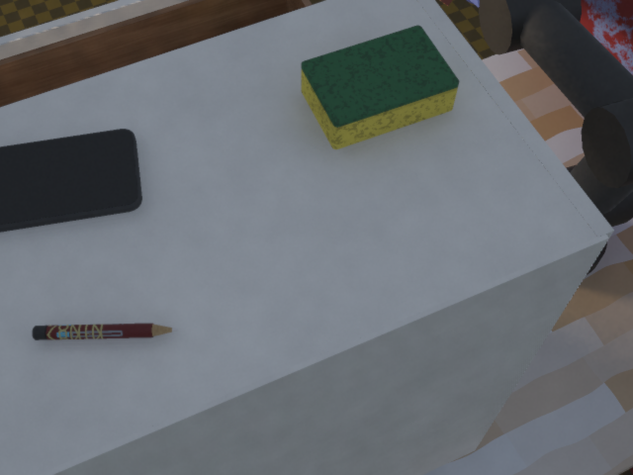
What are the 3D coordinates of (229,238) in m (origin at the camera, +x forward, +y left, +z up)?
(0.566, 0.061, -0.001)

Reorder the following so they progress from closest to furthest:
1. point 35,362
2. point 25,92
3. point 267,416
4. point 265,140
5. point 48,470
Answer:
1. point 48,470
2. point 35,362
3. point 267,416
4. point 265,140
5. point 25,92

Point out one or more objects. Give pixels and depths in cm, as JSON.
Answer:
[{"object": "sponge", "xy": [378, 86], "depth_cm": 59.7}, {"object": "pen", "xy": [99, 331], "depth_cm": 51.7}, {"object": "phone", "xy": [33, 184], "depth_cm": 57.7}]

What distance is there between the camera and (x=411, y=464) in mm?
912

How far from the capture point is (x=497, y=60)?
4.436 feet

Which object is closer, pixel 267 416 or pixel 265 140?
pixel 267 416

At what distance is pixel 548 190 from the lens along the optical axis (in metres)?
0.591

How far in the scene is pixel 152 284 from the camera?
0.546 m

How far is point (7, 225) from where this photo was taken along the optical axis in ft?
1.837

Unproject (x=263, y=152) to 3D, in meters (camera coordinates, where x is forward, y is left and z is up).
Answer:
(0.606, 0.040, 0.064)

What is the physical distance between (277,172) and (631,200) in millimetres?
613

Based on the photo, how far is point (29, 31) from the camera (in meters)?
0.863

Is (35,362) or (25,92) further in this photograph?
(25,92)

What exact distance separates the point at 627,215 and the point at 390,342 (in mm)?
615

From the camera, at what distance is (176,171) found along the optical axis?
1.953 ft

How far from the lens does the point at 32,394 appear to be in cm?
50.3

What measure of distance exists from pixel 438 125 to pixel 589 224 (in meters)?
0.134

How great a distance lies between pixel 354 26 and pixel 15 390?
395 millimetres
